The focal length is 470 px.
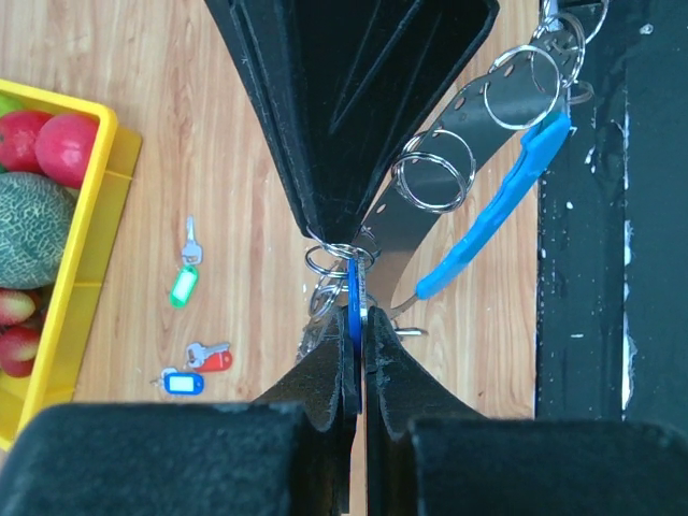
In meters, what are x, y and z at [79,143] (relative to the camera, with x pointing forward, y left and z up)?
(0.479, 0.267, 0.116)

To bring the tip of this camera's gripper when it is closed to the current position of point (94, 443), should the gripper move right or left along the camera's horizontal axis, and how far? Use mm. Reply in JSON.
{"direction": "left", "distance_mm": 23}

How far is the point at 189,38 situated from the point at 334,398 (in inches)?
21.17

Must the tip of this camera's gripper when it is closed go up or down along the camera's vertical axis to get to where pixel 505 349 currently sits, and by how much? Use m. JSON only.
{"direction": "down", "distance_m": 0.059}

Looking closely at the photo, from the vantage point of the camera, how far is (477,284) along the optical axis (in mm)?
395

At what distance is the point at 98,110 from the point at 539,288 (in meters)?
0.453

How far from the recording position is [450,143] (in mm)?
142

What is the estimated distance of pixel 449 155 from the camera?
143 millimetres

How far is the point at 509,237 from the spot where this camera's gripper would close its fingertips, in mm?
277

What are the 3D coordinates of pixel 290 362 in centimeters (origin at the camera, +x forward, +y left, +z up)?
(45.3, 5.1, -10.2)

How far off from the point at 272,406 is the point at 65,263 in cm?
51.9

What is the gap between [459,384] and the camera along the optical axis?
0.395 metres

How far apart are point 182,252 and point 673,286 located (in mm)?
454

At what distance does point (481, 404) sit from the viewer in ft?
1.273

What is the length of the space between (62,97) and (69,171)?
0.081m

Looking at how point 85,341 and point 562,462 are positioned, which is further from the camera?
point 85,341

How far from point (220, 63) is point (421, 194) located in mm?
428

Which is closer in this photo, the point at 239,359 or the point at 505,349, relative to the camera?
the point at 505,349

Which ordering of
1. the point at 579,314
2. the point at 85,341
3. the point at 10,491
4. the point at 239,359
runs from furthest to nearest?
the point at 85,341 → the point at 239,359 → the point at 579,314 → the point at 10,491

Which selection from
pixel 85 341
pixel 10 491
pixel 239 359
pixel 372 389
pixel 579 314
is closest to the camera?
pixel 10 491

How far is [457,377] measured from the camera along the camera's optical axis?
1.301 ft

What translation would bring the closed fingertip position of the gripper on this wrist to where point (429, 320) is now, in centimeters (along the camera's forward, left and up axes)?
(25.8, -7.0, -3.7)

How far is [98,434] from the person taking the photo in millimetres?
33

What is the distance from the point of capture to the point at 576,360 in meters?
0.362

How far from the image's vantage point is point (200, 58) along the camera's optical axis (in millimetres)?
510

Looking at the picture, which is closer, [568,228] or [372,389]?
[372,389]

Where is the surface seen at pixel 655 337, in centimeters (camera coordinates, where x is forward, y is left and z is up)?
(34.1, -23.8, -6.0)
